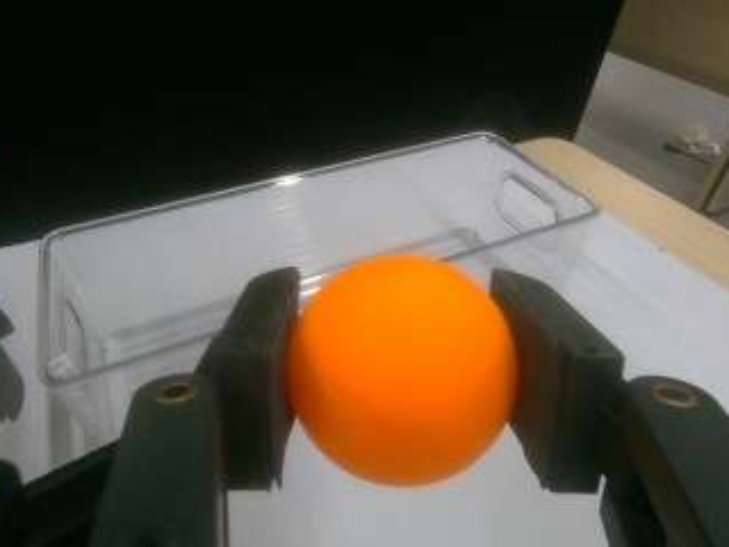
Q1. Does this frame include the orange ball?
A1. yes

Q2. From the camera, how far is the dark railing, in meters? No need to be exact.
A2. not in the image

